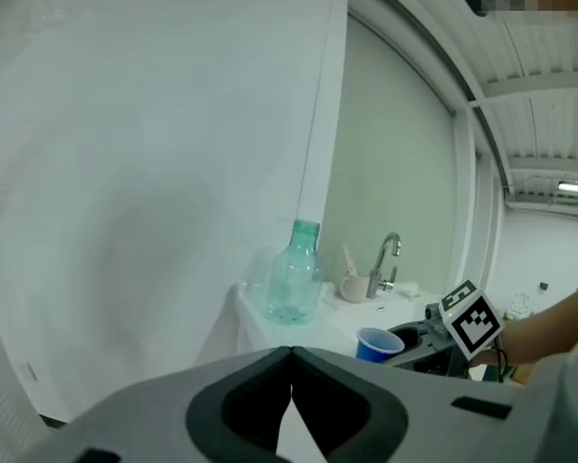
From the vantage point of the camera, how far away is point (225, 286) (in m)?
0.48

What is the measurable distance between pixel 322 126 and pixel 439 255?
4.839 feet

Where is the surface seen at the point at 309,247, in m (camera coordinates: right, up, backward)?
(0.047, -0.037, -0.412)

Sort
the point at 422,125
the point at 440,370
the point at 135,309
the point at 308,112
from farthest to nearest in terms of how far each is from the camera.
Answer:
1. the point at 422,125
2. the point at 308,112
3. the point at 135,309
4. the point at 440,370

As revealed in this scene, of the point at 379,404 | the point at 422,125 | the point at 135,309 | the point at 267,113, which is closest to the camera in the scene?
the point at 379,404

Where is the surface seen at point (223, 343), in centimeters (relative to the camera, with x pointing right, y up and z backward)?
(-20.3, -34.0, -47.7)

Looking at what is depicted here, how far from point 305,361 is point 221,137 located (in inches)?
20.69

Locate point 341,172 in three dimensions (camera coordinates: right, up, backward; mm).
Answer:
(230, 265, -794)

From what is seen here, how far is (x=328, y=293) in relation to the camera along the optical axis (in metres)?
0.59

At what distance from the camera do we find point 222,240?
0.47m

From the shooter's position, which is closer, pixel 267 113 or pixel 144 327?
pixel 144 327

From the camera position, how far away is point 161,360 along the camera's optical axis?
1.303 ft

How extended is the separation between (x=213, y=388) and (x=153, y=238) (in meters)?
0.46

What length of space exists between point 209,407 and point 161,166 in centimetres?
50.8

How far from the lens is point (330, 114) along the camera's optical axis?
1.912 feet

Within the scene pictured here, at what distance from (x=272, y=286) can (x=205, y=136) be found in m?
0.42

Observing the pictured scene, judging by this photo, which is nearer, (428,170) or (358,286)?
(358,286)

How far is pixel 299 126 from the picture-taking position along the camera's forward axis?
54.4cm

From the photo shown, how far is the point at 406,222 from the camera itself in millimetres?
1048

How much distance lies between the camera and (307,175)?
561 millimetres

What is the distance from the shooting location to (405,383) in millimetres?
54

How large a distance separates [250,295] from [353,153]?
769mm

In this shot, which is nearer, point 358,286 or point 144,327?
point 144,327
